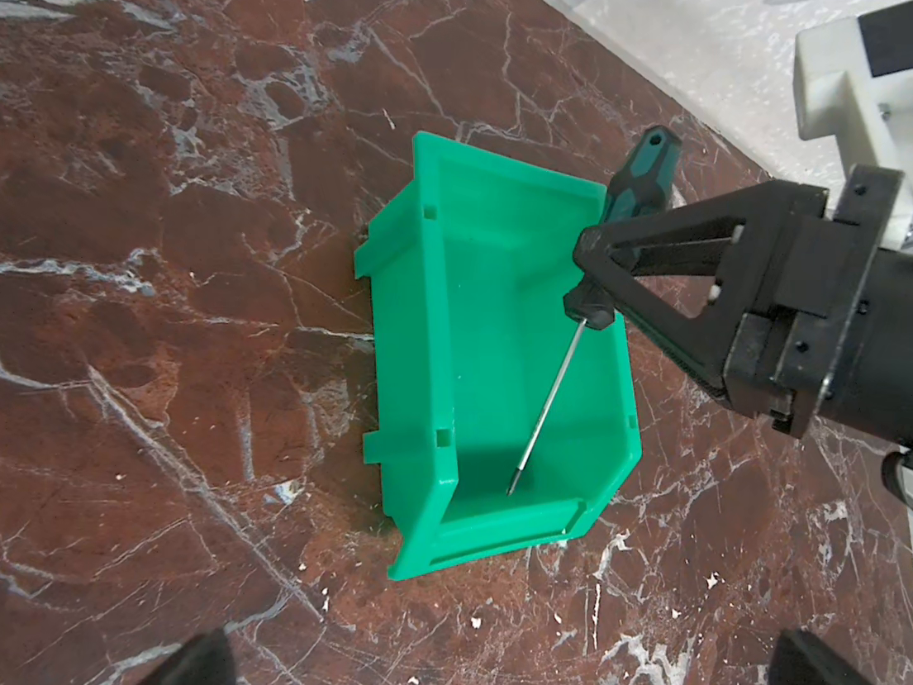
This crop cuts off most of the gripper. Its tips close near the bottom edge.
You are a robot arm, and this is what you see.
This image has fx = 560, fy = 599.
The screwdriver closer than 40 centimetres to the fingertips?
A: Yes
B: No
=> A
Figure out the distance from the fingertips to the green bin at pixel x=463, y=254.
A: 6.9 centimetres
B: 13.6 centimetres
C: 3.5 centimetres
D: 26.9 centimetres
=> D
